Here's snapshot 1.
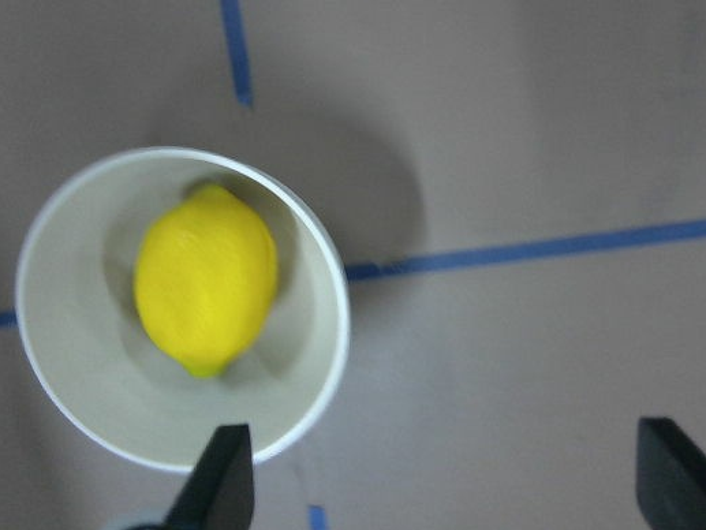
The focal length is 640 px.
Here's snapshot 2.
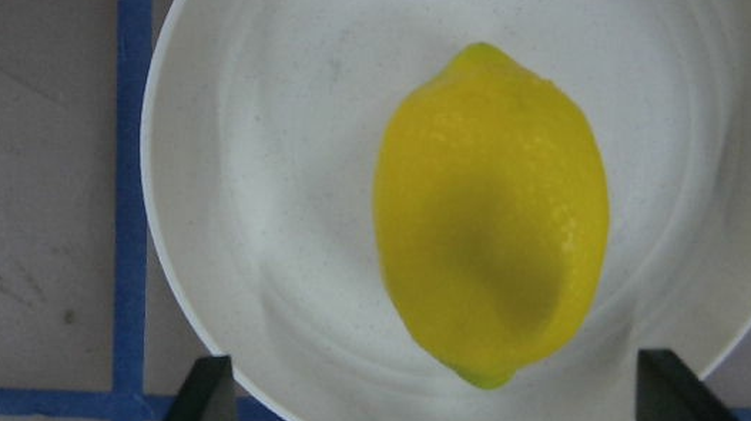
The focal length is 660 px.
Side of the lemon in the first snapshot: left.
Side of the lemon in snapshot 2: right.
